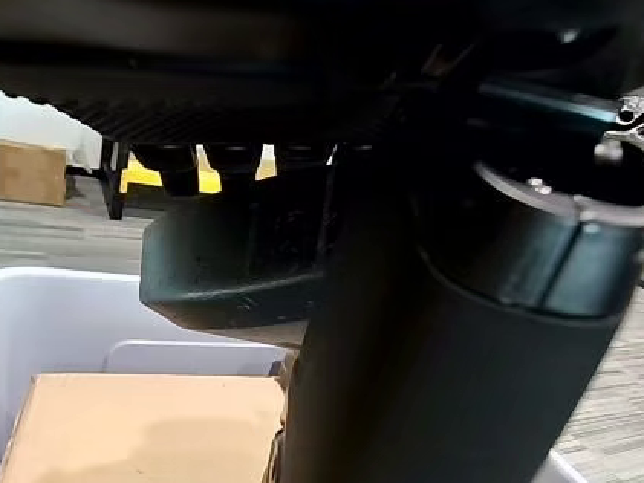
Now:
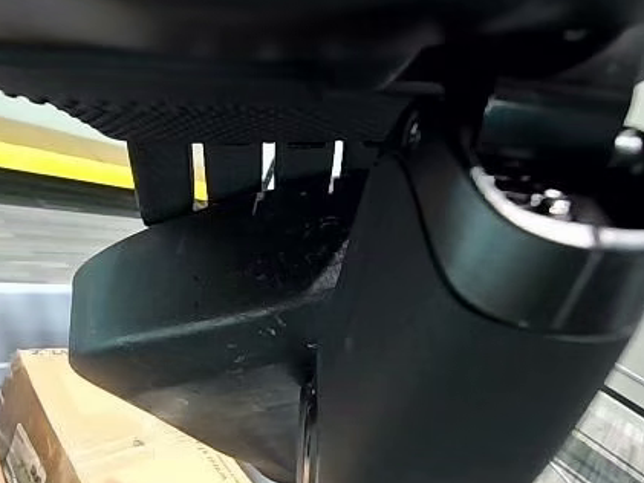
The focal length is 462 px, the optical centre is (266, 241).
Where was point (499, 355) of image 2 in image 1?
on the gripper
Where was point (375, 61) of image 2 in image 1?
on the gripper
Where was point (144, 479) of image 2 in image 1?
hidden
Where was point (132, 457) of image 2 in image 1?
hidden
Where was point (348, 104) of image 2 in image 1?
on the gripper
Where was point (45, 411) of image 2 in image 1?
hidden
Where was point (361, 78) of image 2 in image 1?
on the gripper
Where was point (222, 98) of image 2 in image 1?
on the gripper
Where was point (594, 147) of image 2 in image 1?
on the gripper
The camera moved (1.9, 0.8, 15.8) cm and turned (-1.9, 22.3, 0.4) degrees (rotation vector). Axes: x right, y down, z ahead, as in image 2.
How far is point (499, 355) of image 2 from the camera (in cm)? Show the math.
Same point in image 1: it moves with the camera, so can't triangulate
Depth by eye: about 6.3 cm
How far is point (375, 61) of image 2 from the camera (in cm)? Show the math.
Same point in image 1: it moves with the camera, so can't triangulate
Depth by eye: about 5.6 cm
